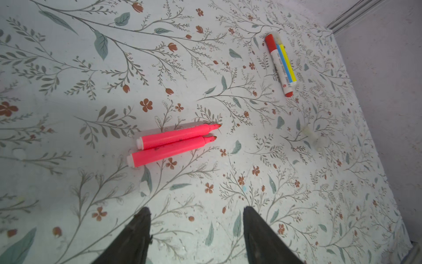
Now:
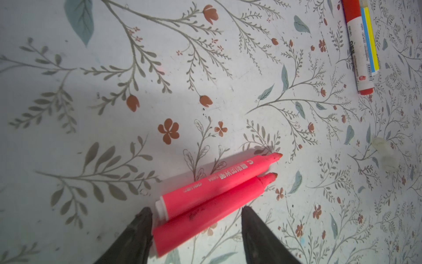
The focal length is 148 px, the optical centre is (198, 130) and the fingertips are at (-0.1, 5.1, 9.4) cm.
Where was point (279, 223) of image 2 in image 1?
[224, 172]
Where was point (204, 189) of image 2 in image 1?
[165, 135]
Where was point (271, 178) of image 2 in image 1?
[211, 138]
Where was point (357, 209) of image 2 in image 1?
[293, 176]
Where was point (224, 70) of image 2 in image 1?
[181, 76]
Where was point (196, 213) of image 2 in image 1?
[159, 147]
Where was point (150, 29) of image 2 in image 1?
[137, 54]
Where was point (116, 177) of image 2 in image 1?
[115, 125]
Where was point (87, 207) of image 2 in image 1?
[98, 138]
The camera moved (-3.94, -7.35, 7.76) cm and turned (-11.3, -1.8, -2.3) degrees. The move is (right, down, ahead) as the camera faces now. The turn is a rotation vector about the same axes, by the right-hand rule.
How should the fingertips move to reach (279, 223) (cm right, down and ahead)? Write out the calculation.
In image 1: (224, 172)
Lens distortion: small
With the camera's turn undone = (224, 172) rotated by (11.3, 1.8, 2.3) degrees = (227, 143)
Parallax in y = 143 − 223 = -80 px
Pixels from centre = 143 − 130 = 13 px
Depth = (focal length × move down − pixels from centre × move ahead) / parallax = (148 × (-7.35) − 13 × 7.76) / (-80) = (-1087.8 − 100.88) / (-80) = -1188.68 / (-80) = 14.9 cm
Right of the camera ≈ 8.2 cm
Down from the camera ≈ 8.7 cm
From the fingertips = (right, down, depth) − fingertips = (8.2, 8.7, 14.9) − (-0.1, 5.1, 9.4) = (8.3, 3.6, 5.5) cm
Between the fingers? no
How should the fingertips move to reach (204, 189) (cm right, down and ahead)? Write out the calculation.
In image 1: (165, 135)
Lens distortion: small
With the camera's turn undone = (165, 135) rotated by (11.3, 1.8, 2.3) degrees = (170, 104)
Parallax in y = 104 − 189 = -85 px
Pixels from centre = 104 − 130 = -26 px
Depth = (focal length × move down − pixels from centre × move ahead) / parallax = (148 × (-7.35) − (-26) × 7.76) / (-85) = (-1087.8 − (-201.76)) / (-85) = -886.04 / (-85) = 10.4 cm
Right of the camera ≈ 0.4 cm
Down from the camera ≈ 3.9 cm
From the fingertips = (right, down, depth) − fingertips = (0.4, 3.9, 10.4) − (-0.1, 5.1, 9.4) = (0.5, -1.2, 1.0) cm
Between the fingers? maybe
